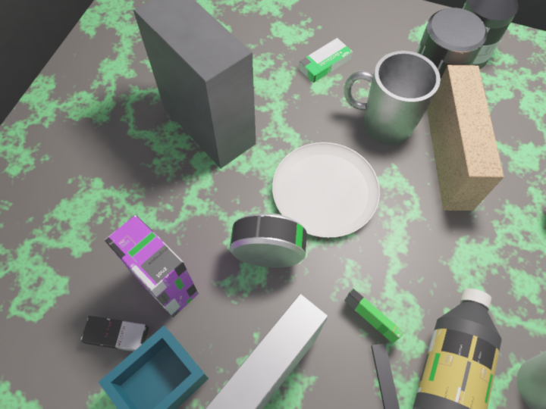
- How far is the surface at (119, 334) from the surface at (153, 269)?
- around 11.9 cm
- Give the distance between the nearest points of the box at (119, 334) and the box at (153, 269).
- around 2.6 cm
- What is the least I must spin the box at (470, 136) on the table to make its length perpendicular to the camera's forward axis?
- around 89 degrees
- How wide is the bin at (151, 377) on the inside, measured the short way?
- around 4.8 cm
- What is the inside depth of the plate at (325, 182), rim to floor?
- around 0.9 cm
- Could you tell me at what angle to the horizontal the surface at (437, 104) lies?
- around 90 degrees
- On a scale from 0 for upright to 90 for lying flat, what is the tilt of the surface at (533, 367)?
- around 5 degrees
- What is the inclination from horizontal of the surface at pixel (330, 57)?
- around 0 degrees
